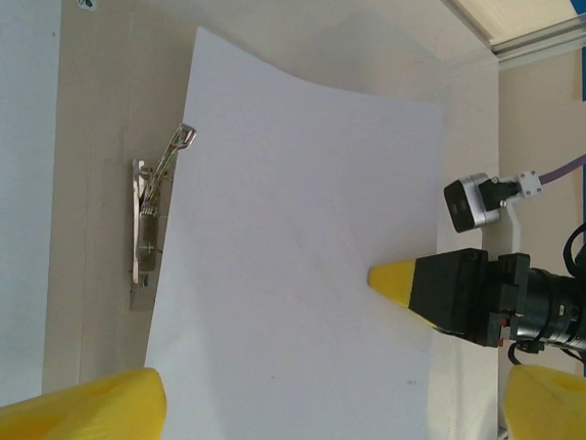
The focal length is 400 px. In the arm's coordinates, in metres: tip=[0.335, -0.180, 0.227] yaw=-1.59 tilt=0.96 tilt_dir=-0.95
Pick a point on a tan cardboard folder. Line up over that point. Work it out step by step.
Tan cardboard folder: pixel (97, 115)
Spot straight below the gripper: (66, 317)
Offset right in the image ≈ 0.013 m
Offset up in the image ≈ 0.122 m
Image right, in the arm's axes = (cos(yaw), sin(yaw)) = (cos(-1.59), sin(-1.59)) = (-0.019, -1.000)
Image up, in the arm's axes = (-sin(yaw), cos(yaw)) = (1.000, -0.019)
Move = offset right * image right + offset up * image up = 0.013 * (-0.019, -1.000) + 0.122 * (1.000, -0.019) = (0.122, -0.015) m
New position = tip + move = (0.335, -0.180) + (0.122, -0.015) = (0.457, -0.195) m
Distance to move = sqrt(0.122^2 + (-0.015)^2) = 0.123 m
Lined up to begin with (within 0.02 m)? 0.123 >= 0.02, so no
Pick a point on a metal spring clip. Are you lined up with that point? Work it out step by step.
Metal spring clip: pixel (148, 223)
Spot straight below the gripper: (66, 317)
Offset right in the image ≈ 0.044 m
Offset up in the image ≈ 0.058 m
Image right, in the arm's axes = (cos(yaw), sin(yaw)) = (cos(-1.59), sin(-1.59)) = (-0.019, -1.000)
Image up, in the arm's axes = (-sin(yaw), cos(yaw)) = (1.000, -0.019)
Move = offset right * image right + offset up * image up = 0.044 * (-0.019, -1.000) + 0.058 * (1.000, -0.019) = (0.057, -0.045) m
New position = tip + move = (0.335, -0.180) + (0.057, -0.045) = (0.392, -0.225) m
Distance to move = sqrt(0.057^2 + (-0.045)^2) = 0.073 m
Lined up (within 0.02 m)? 0.073 >= 0.02, so no
